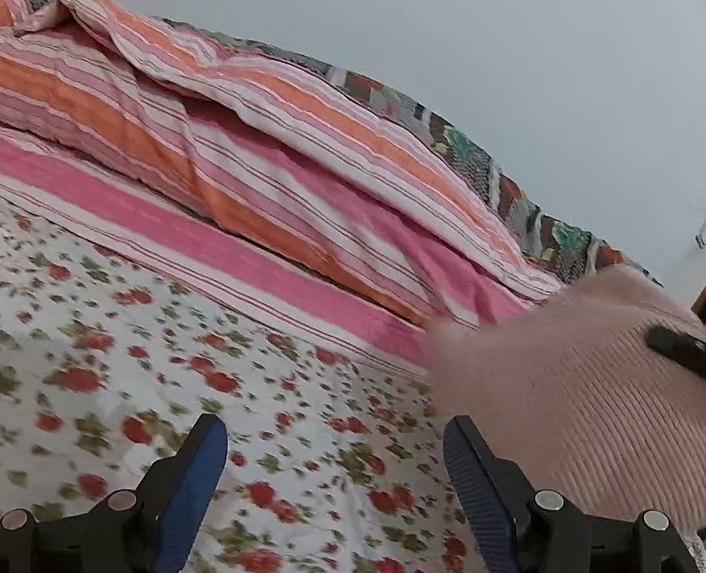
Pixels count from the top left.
**Of the two, the floral bedsheet seen at (19, 362) and the surface at (143, 128), which is closest to the camera?**
The floral bedsheet seen at (19, 362)

**distance the surface at (37, 350) and the floral bedsheet seen at (19, 362)**
1.7 centimetres

**If I'm looking through this camera, how far away is the surface at (659, 384)?**
17.2 centimetres

**camera to the surface at (173, 565) distance pls**
6.0 centimetres

**closer one? the surface at (88, 59) / the surface at (37, 350)**
The surface at (37, 350)

